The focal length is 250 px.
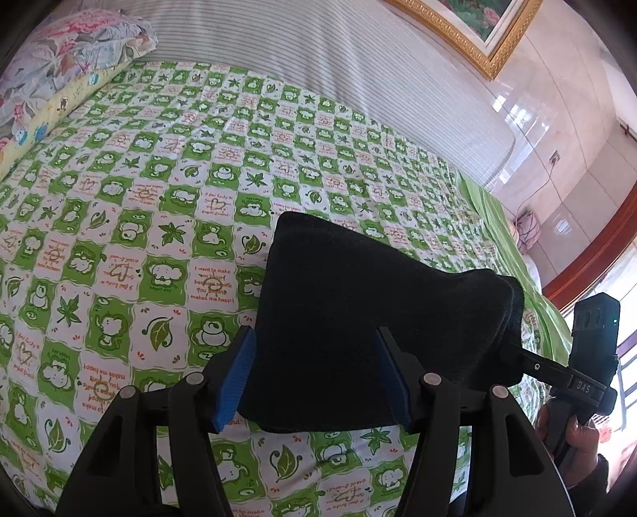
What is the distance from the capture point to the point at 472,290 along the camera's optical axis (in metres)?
0.17

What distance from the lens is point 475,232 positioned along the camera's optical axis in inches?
18.41

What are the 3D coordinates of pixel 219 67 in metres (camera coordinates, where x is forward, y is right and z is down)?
(0.346, -0.192, -0.403)

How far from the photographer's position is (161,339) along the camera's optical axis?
13.9 centimetres

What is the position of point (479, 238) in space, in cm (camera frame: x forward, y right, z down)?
(46.3, 38.0, -6.2)

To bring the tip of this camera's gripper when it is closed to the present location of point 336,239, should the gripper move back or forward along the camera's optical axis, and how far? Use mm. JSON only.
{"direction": "forward", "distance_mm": 42}

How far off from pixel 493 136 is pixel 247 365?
3.157 feet

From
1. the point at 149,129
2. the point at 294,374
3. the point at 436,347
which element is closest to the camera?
the point at 294,374

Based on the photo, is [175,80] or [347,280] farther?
[175,80]

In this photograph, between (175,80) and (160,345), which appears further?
(175,80)

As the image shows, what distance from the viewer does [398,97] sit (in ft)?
1.56

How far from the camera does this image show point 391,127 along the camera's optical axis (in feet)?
1.75

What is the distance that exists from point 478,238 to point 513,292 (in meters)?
0.37

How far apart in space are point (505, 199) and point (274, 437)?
1532 mm

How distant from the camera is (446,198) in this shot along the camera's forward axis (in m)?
0.49

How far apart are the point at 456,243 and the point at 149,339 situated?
0.46 m

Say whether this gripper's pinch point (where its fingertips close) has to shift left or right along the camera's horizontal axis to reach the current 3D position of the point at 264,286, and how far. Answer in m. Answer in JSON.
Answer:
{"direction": "left", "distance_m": 0.033}

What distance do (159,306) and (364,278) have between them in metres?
0.15

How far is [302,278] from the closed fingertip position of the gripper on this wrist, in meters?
0.04

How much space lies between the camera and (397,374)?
0.258 feet

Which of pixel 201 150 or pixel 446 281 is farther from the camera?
pixel 201 150

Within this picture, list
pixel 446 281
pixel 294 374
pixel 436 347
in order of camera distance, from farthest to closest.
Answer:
pixel 446 281, pixel 436 347, pixel 294 374

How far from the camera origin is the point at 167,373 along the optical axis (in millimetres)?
127

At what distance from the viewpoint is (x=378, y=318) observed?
0.497 ft

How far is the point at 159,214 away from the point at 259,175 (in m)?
0.13

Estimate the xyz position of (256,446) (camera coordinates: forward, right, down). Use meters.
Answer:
(0.124, -0.037, 0.117)

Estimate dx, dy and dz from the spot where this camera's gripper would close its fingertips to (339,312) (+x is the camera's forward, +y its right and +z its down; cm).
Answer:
(1.6, 1.6, -0.6)
